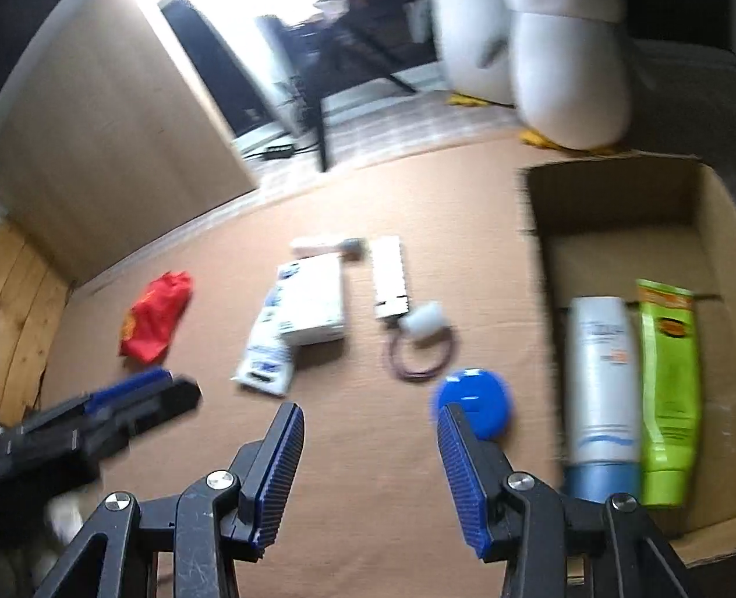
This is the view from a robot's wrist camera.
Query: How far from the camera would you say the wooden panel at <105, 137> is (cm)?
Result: 38.2 cm
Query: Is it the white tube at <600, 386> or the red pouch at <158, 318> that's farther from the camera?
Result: the red pouch
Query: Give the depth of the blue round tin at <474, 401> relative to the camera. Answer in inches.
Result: 8.2 in
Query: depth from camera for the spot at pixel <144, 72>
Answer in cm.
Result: 32.3 cm
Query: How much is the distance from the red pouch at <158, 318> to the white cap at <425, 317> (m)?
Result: 0.312 m
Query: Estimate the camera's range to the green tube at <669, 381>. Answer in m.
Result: 0.153 m
